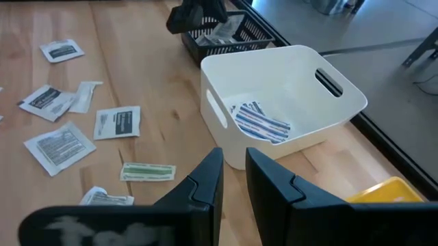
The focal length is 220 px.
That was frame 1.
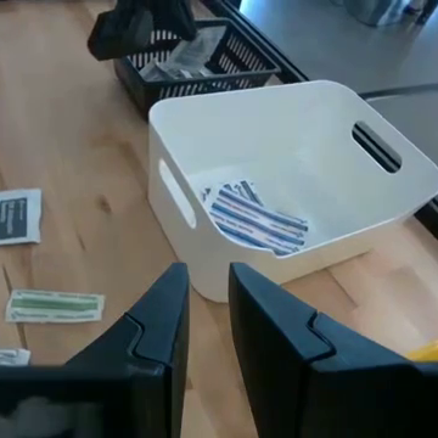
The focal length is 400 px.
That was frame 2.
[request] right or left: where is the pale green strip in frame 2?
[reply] Left
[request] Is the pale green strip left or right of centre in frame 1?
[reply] Left
